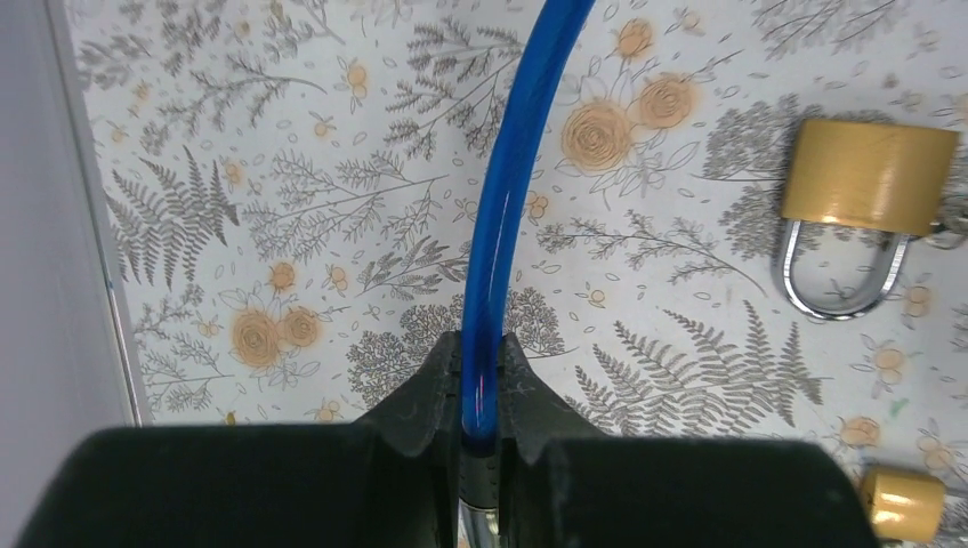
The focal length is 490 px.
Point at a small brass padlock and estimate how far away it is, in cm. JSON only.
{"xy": [869, 171], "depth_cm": 23.6}
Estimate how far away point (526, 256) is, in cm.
30.3
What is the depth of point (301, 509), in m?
0.030
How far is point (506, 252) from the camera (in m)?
0.129
